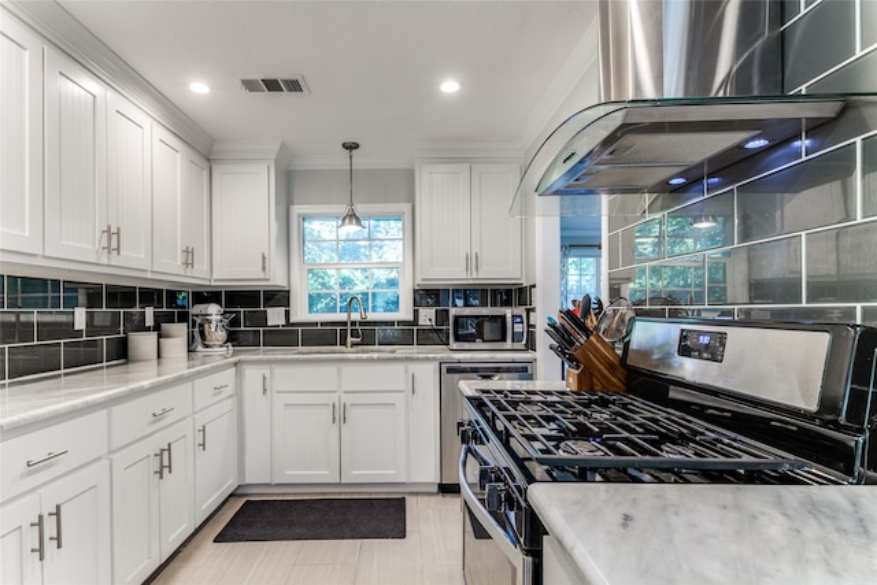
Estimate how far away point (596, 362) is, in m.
1.551
